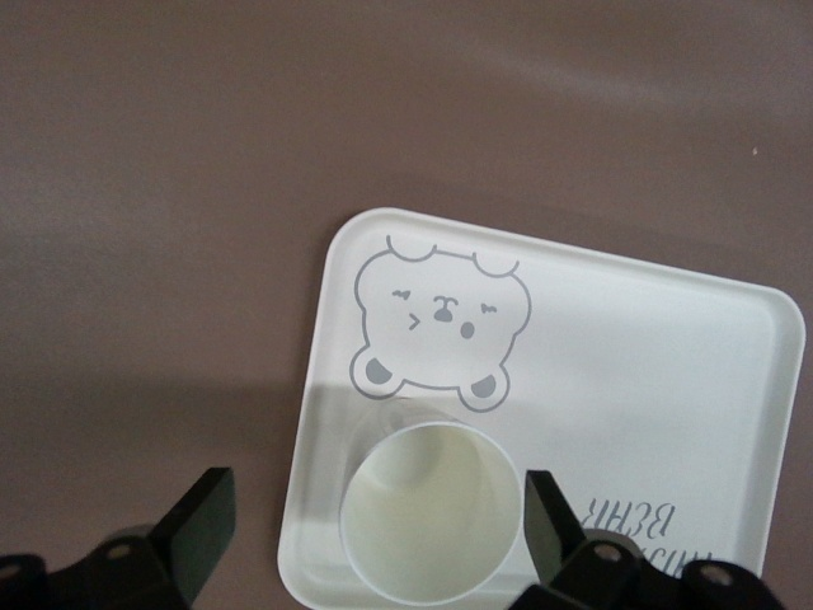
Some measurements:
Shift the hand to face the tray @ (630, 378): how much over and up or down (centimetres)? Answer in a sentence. That's 15cm to the right and 1cm up.
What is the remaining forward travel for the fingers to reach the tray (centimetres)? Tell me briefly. 14cm ahead.
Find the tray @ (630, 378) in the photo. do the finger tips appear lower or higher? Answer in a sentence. In the photo, the finger tips appear lower than the tray @ (630, 378).
